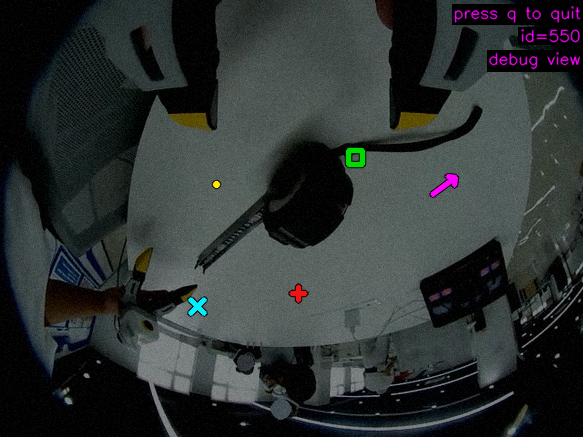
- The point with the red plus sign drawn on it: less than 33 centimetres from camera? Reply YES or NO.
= NO
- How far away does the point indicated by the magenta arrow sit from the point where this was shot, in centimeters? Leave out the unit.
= 18.1
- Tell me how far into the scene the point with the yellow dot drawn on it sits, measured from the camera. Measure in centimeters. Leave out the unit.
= 22.3
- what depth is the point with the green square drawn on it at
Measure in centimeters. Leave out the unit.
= 18.5
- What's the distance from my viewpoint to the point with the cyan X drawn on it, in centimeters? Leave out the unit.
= 65.7
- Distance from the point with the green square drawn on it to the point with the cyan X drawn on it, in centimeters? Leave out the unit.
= 79.7
